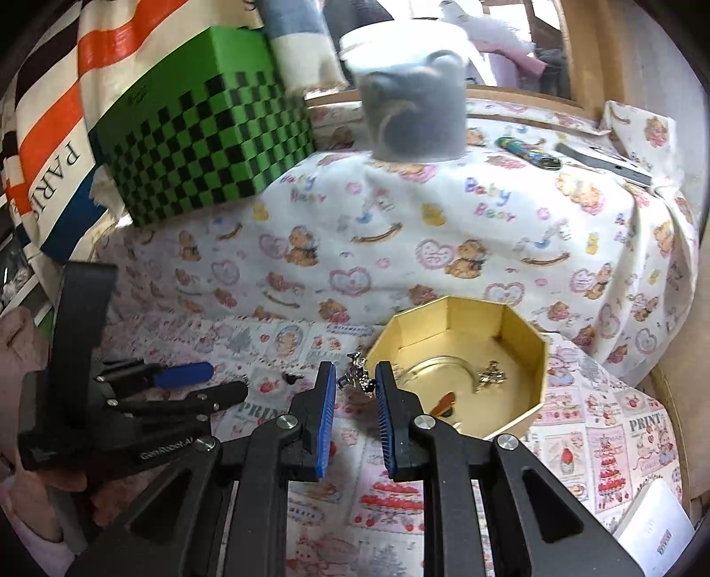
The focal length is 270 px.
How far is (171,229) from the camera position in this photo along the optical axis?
23.0 cm

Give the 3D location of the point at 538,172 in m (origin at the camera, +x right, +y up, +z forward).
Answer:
(0.124, 0.086, 0.140)

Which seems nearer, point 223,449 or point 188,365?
point 223,449

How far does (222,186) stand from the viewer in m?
0.168

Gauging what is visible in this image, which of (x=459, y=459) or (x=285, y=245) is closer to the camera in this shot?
(x=459, y=459)

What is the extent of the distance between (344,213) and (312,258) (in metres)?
0.051

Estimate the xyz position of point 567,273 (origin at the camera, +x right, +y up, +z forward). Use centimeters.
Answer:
(16.8, 2.1, 16.7)

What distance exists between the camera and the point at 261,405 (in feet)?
0.664

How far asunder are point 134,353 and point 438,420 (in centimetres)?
36.4

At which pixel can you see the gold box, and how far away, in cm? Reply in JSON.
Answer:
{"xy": [461, 368], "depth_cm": 19.8}

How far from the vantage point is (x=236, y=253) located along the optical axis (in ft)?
0.779

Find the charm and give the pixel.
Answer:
(357, 377)

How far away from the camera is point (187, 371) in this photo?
19.3 cm

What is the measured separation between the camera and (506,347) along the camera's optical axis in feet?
0.654

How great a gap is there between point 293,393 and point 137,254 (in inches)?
10.96

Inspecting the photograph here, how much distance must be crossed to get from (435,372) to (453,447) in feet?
0.462

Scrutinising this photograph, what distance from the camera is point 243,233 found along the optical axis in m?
0.219

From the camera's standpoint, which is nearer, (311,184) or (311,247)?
(311,184)

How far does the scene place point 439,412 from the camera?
0.164m
